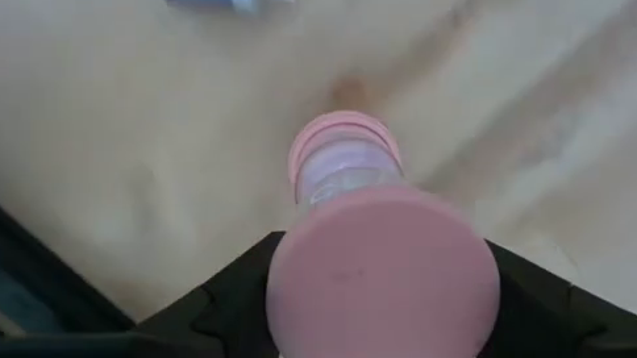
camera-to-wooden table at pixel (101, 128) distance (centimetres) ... 19.3
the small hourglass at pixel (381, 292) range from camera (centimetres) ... 7.4
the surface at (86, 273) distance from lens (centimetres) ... 21.4
